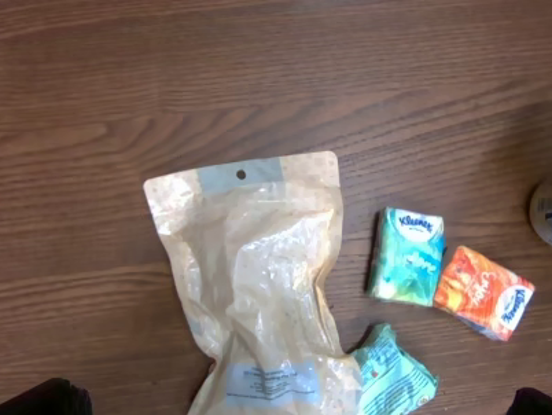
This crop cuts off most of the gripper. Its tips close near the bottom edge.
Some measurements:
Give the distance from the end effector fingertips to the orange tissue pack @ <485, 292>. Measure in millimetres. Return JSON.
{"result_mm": 313}
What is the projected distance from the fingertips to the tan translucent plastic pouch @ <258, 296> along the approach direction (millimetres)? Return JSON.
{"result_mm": 212}
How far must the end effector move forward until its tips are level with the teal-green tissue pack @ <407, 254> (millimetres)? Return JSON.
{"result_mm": 251}
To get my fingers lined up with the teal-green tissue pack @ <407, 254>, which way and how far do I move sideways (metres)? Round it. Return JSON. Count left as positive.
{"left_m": -0.09}
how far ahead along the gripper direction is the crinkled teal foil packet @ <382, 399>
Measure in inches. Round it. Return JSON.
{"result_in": 8}
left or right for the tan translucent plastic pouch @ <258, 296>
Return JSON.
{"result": "left"}
